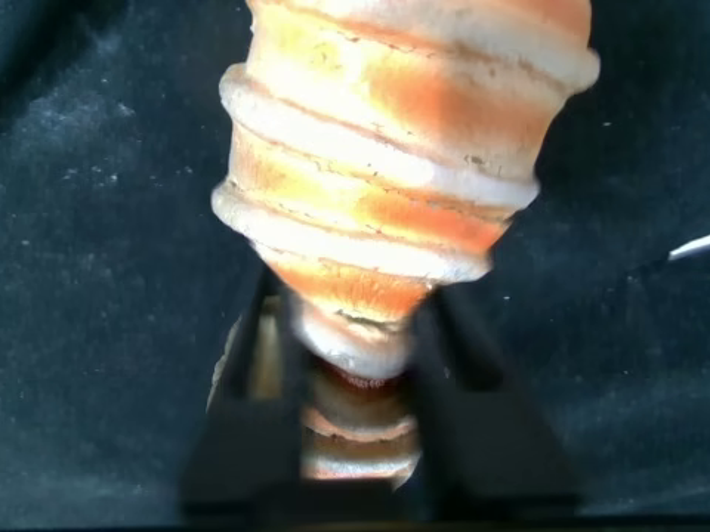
* **spatial distance the bread roll at (403, 148) to the point at (670, 217):** 9 cm
* **the bread roll at (403, 148) z-depth:** 7 cm
* **nearest to cam (the point at (601, 213)|the point at (519, 34)):** the point at (519, 34)
* **camera depth of the point at (512, 148):** 8 cm
